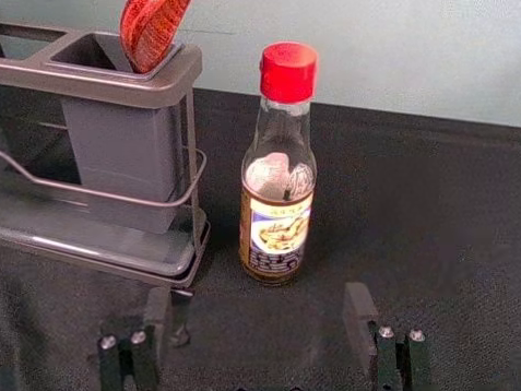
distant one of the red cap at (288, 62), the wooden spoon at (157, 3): red cap
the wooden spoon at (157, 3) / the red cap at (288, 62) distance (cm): 7
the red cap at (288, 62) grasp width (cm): 3
